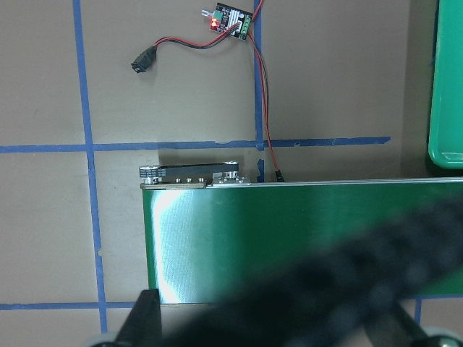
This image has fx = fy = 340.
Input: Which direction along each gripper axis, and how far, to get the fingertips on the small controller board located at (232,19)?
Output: 0.016 meters to the left / 0.229 meters up / 0.310 meters forward.
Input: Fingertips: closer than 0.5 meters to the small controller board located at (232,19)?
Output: Yep.
